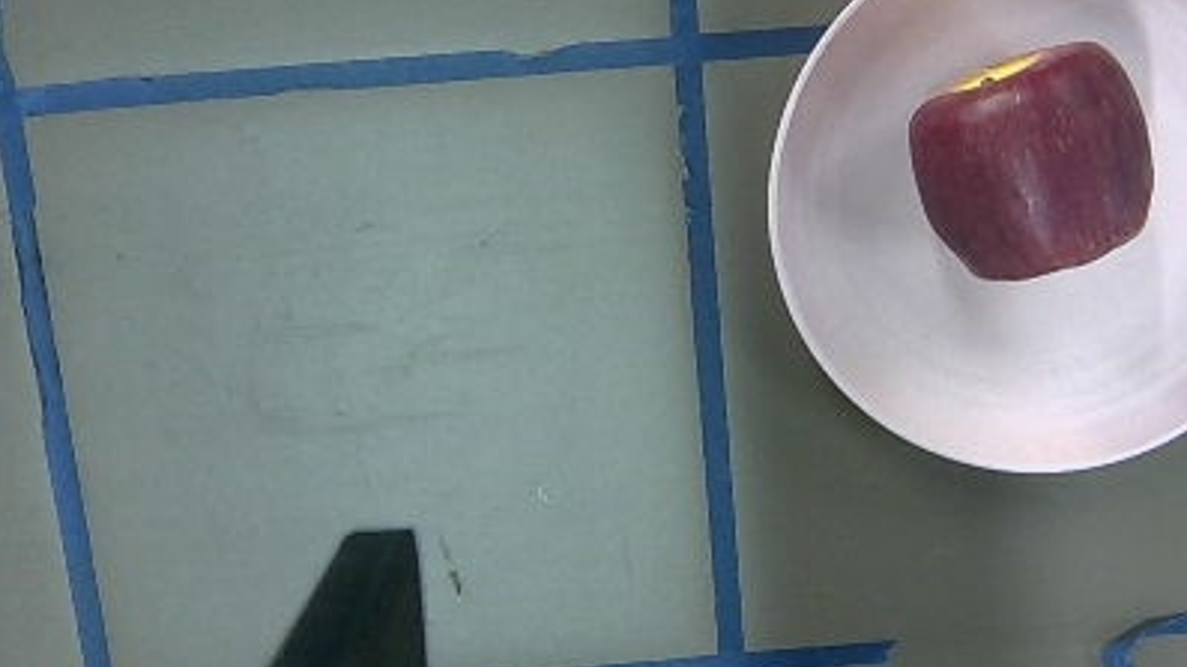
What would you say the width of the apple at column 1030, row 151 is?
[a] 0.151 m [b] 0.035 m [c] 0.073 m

c

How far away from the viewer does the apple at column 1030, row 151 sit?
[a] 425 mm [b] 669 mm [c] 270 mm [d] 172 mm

a

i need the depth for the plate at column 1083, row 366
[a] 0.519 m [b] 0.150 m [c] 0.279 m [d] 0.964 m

a

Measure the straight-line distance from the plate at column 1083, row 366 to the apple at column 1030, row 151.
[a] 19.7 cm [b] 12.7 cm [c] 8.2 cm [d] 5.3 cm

b

